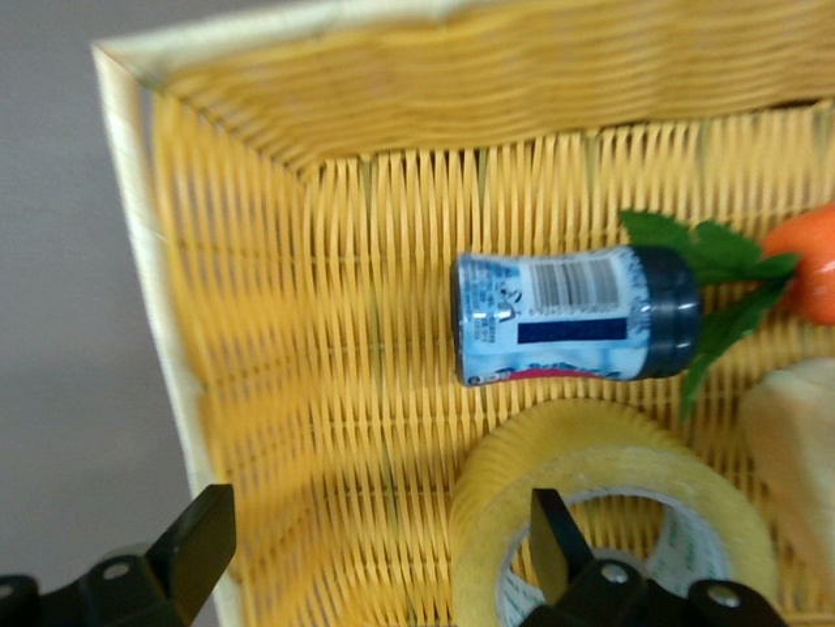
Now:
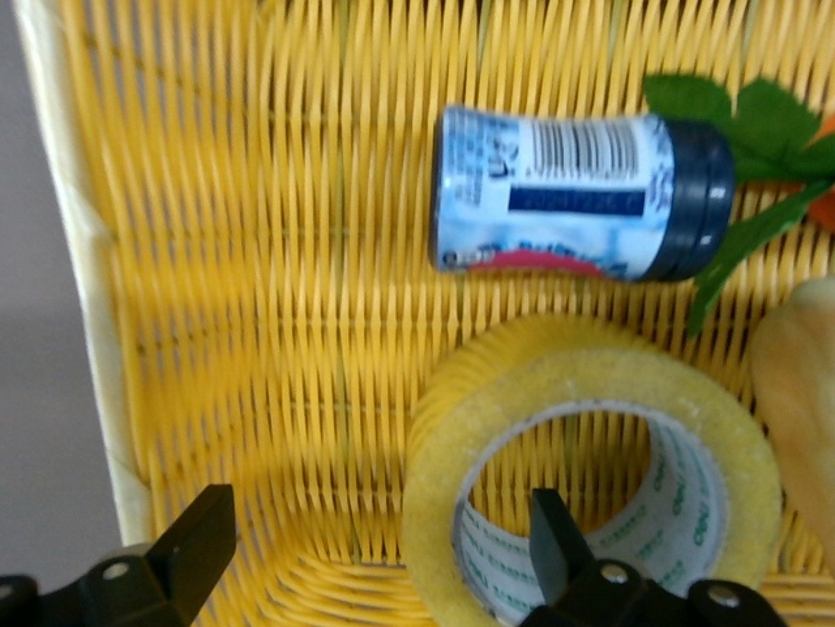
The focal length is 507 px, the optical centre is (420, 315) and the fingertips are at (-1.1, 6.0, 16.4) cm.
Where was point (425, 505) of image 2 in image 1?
[472, 584]
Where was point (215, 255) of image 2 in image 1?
[277, 380]
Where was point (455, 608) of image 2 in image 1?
out of view
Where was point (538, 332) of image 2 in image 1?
[552, 423]
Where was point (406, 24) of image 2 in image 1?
[418, 176]
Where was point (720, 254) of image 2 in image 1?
[700, 345]
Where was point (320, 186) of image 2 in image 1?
[357, 311]
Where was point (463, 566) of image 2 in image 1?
out of view
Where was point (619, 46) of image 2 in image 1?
[596, 177]
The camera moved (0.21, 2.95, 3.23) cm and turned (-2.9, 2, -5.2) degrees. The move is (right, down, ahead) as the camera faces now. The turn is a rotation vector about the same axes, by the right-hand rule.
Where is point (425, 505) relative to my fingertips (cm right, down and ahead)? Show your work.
In image 1: (472, 584)
Lens distortion: small
With the camera's turn undone = (472, 584) rotated by (2.9, -2, 5.2) degrees = (430, 554)
Parallax in y = 554 − 505 = 49 px
Pixels from centre = 554 − 315 = 239 px
Depth = (focal length × move down − pixels from centre × move ahead) / parallax = (507 × 2.95 − 239 × 3.23) / 49 = (1495.65 − 771.97) / 49 = 723.68 / 49 = 14.8 cm
Right of the camera = (x − centre x) × depth / focal length = (425 − 420) × 14.8 / 507 = 0.1 cm
Down from the camera = (y − centre y) × depth / focal length = (505 − 315) × 14.8 / 507 = 5.5 cm
Offset = (right, down, depth) − fingertips = (0.1, 5.5, 14.8) − (-1.1, 6.0, 16.4) = (1.2, -0.5, -1.6) cm
Between the fingers? yes
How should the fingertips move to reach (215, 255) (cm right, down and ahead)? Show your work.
In image 1: (277, 380)
Lens distortion: small
With the camera's turn undone = (277, 380) rotated by (2.9, -2, 5.2) degrees = (254, 341)
Parallax in y = 341 − 255 = 86 px
Pixels from centre = 341 − 315 = 26 px
Depth = (focal length × move down − pixels from centre × move ahead) / parallax = (507 × 2.95 − 26 × 3.23) / 86 = (1495.65 − 83.98) / 86 = 1411.67 / 86 = 16.4 cm
Right of the camera = (x − centre x) × depth / focal length = (215 − 420) × 16.4 / 507 = -6.6 cm
Down from the camera = (y − centre y) × depth / focal length = (255 − 315) × 16.4 / 507 = -1.9 cm
Offset = (right, down, depth) − fingertips = (-6.6, -1.9, 16.4) − (-1.1, 6.0, 16.4) = (-5.5, -7.9, 0.0) cm
Between the fingers? no
